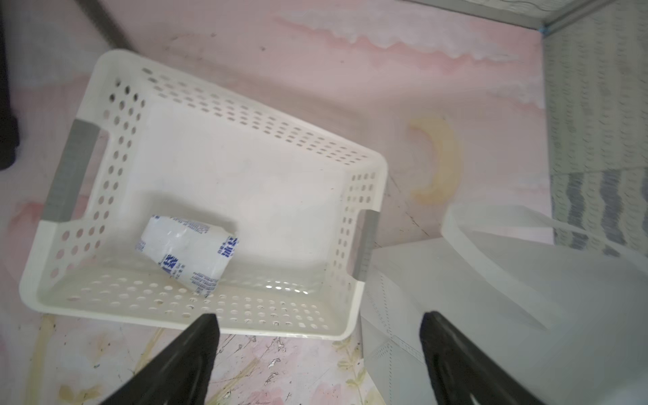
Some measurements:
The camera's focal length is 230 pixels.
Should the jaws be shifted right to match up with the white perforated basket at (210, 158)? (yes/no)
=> no
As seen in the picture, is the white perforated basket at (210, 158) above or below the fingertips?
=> above
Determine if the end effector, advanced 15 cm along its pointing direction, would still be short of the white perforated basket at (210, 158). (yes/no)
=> yes
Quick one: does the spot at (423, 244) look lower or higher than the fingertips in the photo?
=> higher
